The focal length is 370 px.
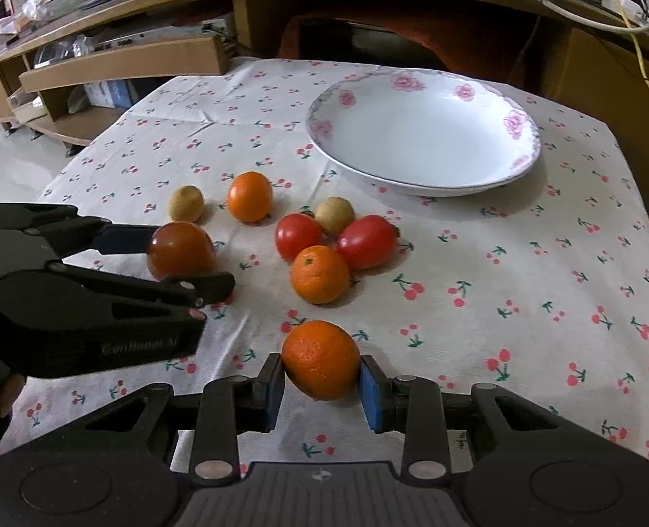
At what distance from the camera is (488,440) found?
6.6cm

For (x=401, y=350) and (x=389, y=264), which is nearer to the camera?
(x=401, y=350)

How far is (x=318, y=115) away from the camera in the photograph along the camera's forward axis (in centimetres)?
27.5

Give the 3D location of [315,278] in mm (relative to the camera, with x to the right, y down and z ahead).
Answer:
(-5, 8, 185)

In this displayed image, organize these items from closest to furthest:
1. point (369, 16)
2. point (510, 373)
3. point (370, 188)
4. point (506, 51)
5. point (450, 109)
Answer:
1. point (510, 373)
2. point (370, 188)
3. point (450, 109)
4. point (369, 16)
5. point (506, 51)

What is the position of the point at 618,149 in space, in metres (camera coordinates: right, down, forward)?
(0.304, -0.121, 0.272)

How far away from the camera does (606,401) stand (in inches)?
5.46

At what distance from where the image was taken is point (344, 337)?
0.437ft

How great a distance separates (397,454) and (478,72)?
1.531ft

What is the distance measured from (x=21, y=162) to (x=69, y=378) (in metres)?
1.268

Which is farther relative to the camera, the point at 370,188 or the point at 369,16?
the point at 369,16

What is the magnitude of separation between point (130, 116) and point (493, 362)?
1.469 ft

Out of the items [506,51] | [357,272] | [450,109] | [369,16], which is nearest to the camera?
[357,272]

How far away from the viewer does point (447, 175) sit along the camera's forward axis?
24.8 centimetres

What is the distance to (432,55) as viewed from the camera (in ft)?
1.319

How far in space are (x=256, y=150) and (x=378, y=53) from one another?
0.922ft

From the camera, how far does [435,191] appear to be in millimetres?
207

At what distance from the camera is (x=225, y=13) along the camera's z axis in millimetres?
416

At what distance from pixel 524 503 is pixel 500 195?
23.7cm

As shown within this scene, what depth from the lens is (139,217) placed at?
0.261 meters

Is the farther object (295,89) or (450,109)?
(295,89)

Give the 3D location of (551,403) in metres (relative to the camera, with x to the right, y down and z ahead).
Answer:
(0.113, 0.069, 0.146)

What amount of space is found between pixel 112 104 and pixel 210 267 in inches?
29.92
